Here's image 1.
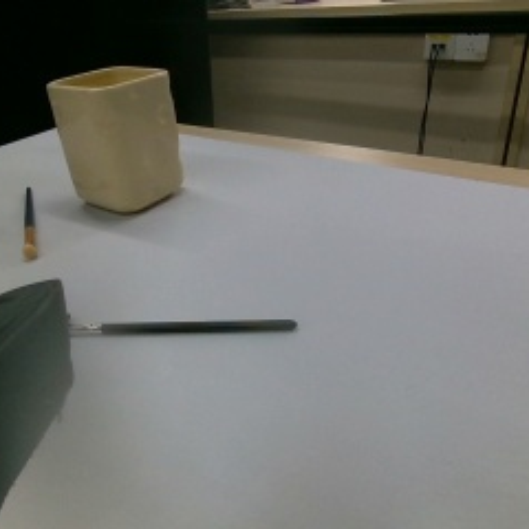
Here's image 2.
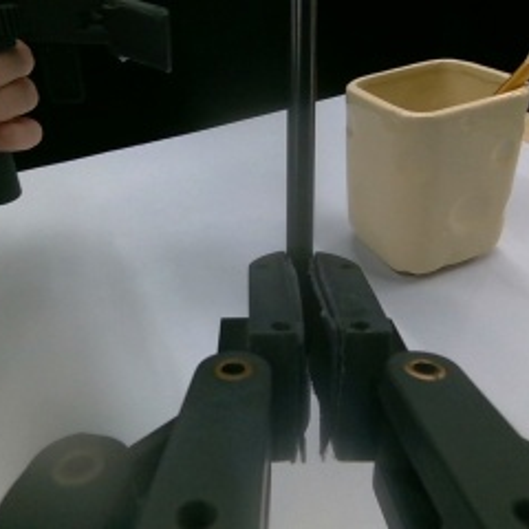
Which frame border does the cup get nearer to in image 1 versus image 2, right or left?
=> Left
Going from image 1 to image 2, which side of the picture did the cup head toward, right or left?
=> Right
